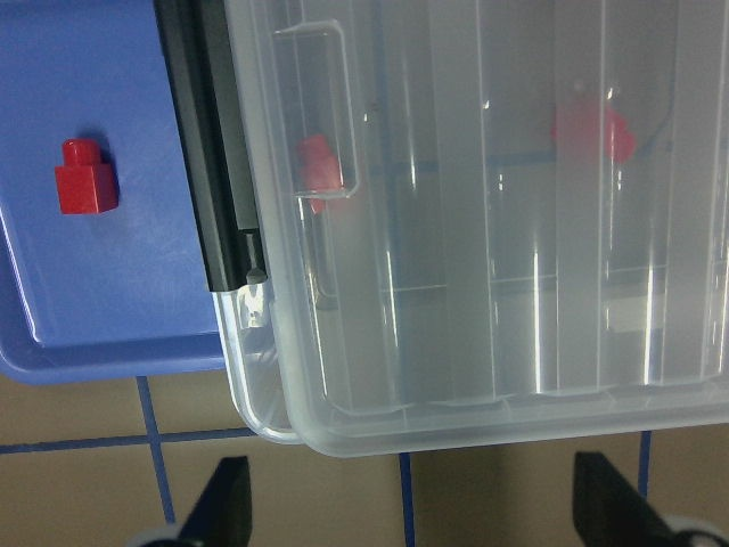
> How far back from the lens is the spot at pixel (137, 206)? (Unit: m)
Around 0.444 meters.
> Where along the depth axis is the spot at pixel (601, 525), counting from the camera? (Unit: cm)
Close to 12.8 centimeters.
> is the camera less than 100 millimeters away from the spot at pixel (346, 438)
No.
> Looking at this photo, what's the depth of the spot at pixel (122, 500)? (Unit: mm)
I'd say 522 millimeters.
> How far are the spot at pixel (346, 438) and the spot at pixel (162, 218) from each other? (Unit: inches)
That's roughly 10.2 inches.
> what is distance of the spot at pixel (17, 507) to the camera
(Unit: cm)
That's 52.2 centimeters.
